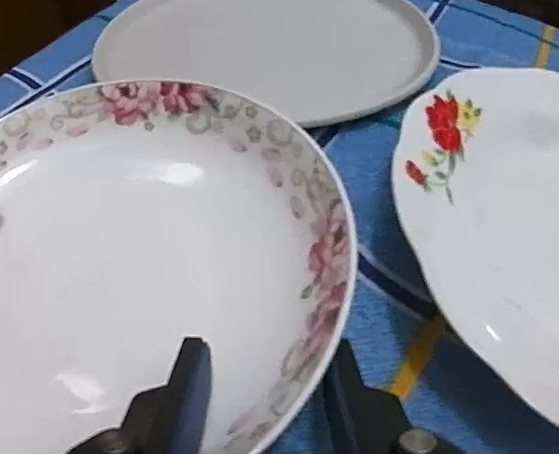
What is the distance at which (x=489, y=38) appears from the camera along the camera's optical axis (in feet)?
0.872

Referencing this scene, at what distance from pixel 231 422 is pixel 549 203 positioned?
151 millimetres

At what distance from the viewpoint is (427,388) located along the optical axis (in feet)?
0.428

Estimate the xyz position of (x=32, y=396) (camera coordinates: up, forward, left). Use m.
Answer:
(-0.053, 0.125, 0.076)

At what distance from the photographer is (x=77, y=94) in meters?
0.185

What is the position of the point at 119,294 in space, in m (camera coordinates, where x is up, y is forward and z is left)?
(-0.022, 0.151, 0.054)

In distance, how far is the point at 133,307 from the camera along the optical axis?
0.148 m

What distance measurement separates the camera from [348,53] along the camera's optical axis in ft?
0.824

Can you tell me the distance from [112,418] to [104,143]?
114 millimetres

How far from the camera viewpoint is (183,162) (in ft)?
0.600

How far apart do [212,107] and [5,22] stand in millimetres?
488

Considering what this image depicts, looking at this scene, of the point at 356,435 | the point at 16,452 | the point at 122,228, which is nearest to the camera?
the point at 356,435

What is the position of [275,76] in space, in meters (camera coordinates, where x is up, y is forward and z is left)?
(0.078, 0.237, 0.002)

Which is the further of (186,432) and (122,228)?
(122,228)

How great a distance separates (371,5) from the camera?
293mm

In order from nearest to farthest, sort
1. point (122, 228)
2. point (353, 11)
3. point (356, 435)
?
point (356, 435), point (122, 228), point (353, 11)

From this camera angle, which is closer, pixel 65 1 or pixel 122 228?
pixel 122 228

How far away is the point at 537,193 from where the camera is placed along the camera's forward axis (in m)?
0.177

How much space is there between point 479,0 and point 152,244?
1.123 ft

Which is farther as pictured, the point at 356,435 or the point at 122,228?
the point at 122,228

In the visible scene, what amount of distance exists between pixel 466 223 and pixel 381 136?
62 millimetres

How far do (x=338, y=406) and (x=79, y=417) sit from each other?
0.080m

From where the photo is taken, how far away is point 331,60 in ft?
0.811
